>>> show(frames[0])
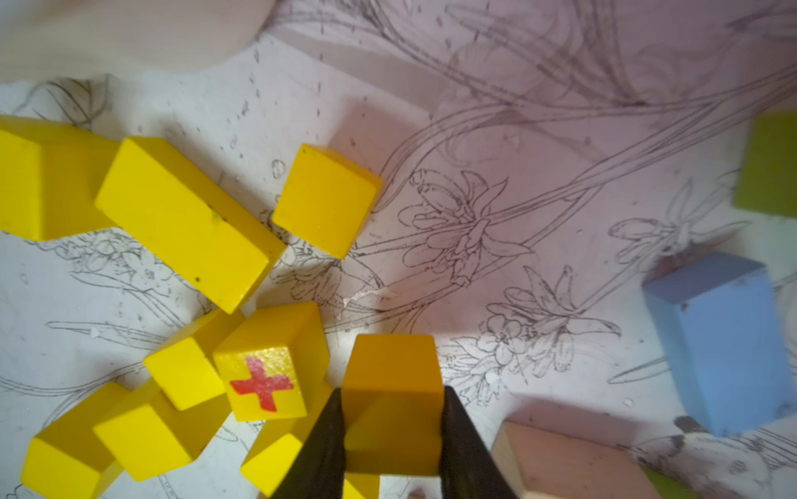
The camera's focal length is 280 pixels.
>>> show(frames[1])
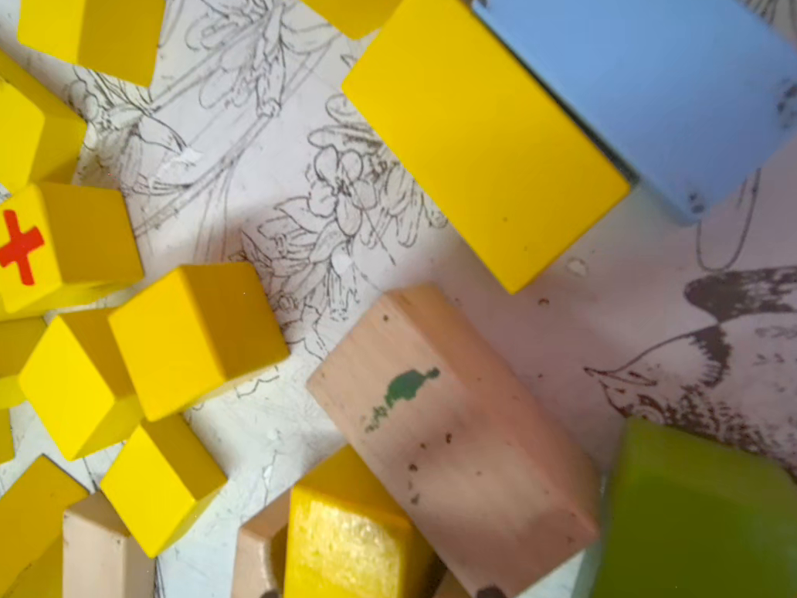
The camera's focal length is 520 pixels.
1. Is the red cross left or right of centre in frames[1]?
Left
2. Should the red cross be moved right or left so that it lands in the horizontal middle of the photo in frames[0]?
Right
